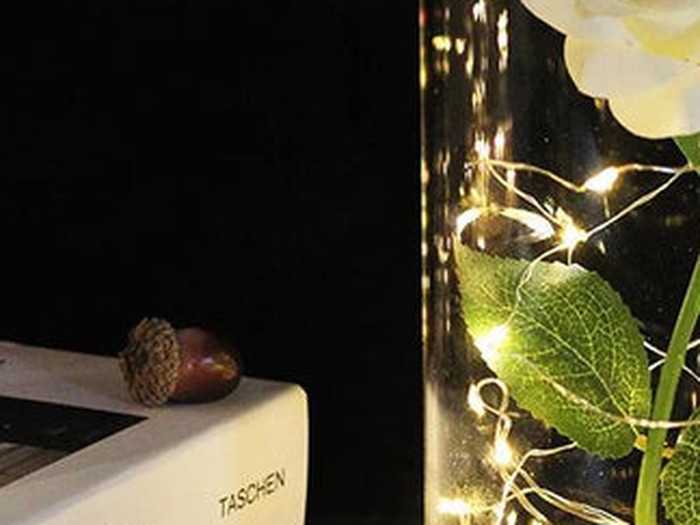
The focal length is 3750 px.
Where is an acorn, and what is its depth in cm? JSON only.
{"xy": [178, 364], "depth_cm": 84.9}
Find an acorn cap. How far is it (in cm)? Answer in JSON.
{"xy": [152, 361], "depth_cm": 84.5}
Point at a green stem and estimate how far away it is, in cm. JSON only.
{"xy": [666, 407], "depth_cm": 77.8}
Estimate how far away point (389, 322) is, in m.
1.029
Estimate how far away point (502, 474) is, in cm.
81.7
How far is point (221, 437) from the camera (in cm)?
83.9
